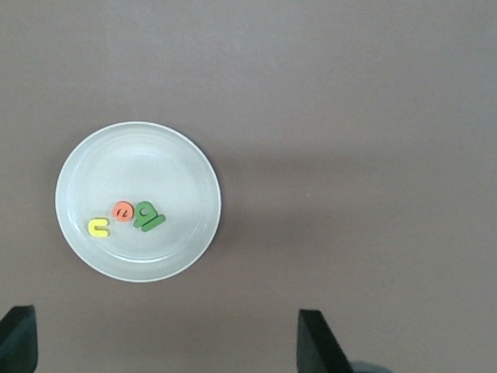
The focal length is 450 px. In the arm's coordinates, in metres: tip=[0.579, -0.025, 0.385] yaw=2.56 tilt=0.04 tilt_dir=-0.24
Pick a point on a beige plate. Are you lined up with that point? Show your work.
Beige plate: at (134, 161)
Where the gripper would land: (199, 166)
Gap right in the picture ≈ -0.079 m
Gap up in the picture ≈ 0.005 m
Picture right, in the arm's axes = (cos(yaw), sin(yaw)) = (cos(2.56), sin(2.56)) = (-0.836, 0.549)
Picture up, in the arm's axes = (-sin(yaw), cos(yaw)) = (-0.549, -0.836)
Move = gap right · picture right + gap up · picture up = -0.079 · (-0.836, 0.549) + 0.005 · (-0.549, -0.836) = (0.063, -0.048) m
Target = tip + move = (0.579, -0.025) + (0.063, -0.048) = (0.642, -0.073) m
Length of the move = √(0.063² + (-0.048)²) = 0.079 m
Lined up (within 0.02 m)? 0.079 ≥ 0.02, so no
